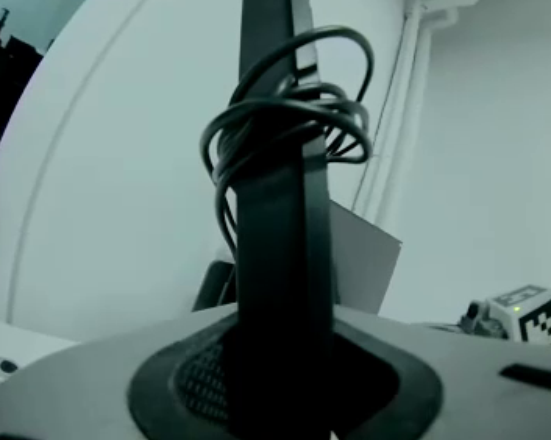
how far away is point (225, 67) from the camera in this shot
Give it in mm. 503
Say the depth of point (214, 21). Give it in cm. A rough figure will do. 45
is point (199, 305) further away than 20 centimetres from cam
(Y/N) Y
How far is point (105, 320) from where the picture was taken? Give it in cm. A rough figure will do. 47
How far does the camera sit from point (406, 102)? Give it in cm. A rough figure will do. 110
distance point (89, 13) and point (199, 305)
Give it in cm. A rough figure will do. 65
